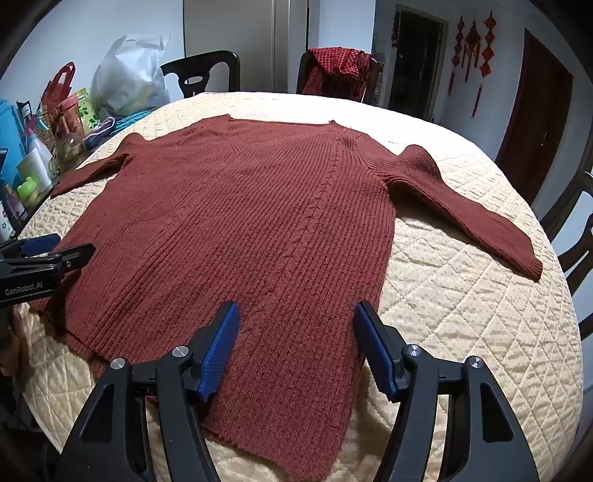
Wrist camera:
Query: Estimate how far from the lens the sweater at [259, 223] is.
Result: 16.7 cm
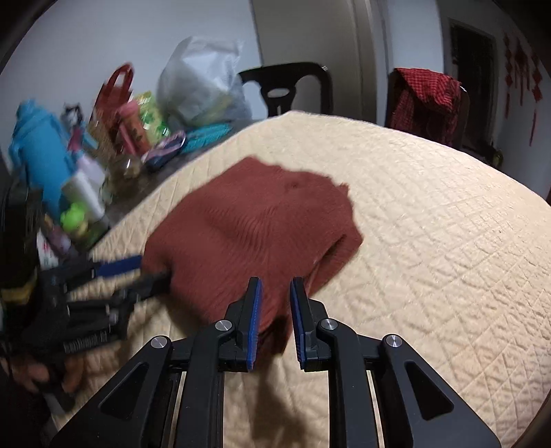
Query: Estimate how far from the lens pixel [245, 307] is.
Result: 8.6 cm
